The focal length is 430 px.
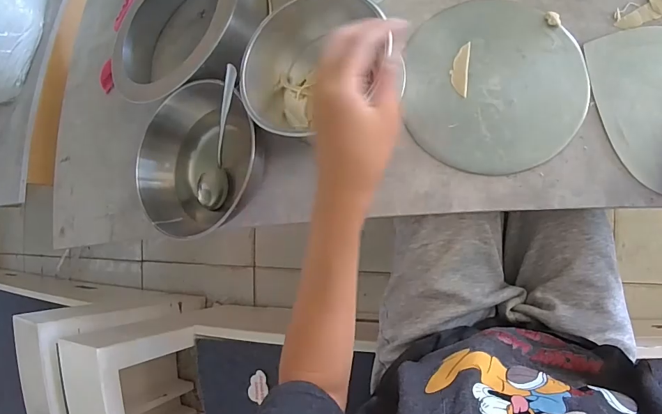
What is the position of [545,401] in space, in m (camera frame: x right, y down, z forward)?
(0.147, 0.137, 0.252)

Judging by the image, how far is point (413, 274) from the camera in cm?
44.9

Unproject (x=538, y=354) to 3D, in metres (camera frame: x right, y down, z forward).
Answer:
(0.180, 0.130, 0.330)

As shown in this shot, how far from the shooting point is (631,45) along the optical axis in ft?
1.11

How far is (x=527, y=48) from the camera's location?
379 mm

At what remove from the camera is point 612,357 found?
0.30 meters

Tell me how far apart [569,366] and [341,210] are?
24.1 cm

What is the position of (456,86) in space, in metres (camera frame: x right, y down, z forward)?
(0.118, -0.122, 0.401)

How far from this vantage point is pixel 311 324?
13.06 inches

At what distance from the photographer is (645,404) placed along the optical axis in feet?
0.76

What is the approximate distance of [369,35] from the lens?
27.6 cm

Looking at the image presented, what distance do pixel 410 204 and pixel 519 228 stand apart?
0.15 meters

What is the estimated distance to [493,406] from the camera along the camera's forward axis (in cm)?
25.1

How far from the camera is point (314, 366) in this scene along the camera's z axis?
340mm
